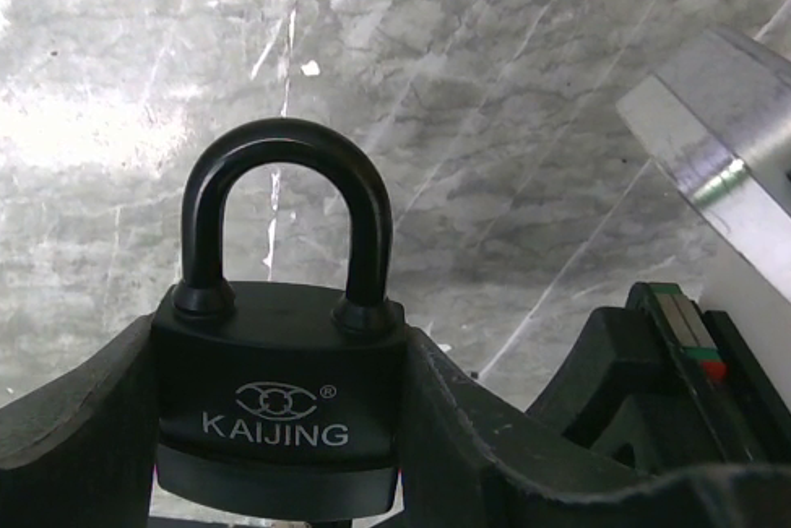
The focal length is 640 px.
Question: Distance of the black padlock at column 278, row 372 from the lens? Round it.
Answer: From the viewpoint of this photo, the black padlock at column 278, row 372 is 13 cm away.

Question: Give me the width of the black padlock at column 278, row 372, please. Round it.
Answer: Edge to edge, the black padlock at column 278, row 372 spans 5 cm.

